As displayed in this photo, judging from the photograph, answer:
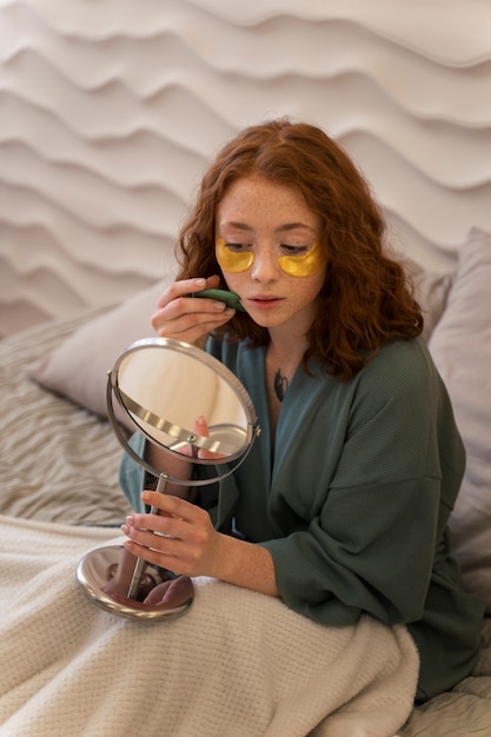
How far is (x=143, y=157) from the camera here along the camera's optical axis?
2428mm

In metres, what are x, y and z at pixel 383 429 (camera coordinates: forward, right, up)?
(1.18, 0.16, -0.07)

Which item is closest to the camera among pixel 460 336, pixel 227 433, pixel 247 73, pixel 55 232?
pixel 227 433

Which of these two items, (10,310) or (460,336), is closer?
(460,336)

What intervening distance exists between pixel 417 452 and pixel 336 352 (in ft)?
0.50

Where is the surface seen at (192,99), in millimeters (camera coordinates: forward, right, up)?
(2273, -120, 610)

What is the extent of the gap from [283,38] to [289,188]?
3.39ft

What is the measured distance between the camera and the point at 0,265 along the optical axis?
2893 millimetres

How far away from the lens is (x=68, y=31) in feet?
8.13

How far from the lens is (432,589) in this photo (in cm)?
133

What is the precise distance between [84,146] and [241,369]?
1.38 m

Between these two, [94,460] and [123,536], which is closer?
[123,536]

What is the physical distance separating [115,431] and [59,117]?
165 centimetres

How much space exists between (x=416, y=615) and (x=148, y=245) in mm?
1482

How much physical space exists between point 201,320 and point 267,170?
191 mm

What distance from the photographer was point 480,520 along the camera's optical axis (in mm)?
1440

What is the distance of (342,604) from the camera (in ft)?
3.94

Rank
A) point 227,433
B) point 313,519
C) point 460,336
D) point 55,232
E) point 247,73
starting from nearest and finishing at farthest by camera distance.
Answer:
point 227,433
point 313,519
point 460,336
point 247,73
point 55,232

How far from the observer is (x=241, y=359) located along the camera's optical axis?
4.47 feet

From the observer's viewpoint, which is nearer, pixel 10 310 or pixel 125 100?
pixel 125 100

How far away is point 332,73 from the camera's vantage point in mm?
1964

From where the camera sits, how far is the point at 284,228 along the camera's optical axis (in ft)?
3.70

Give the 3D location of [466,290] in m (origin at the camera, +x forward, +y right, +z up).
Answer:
(1.65, 0.36, 0.13)
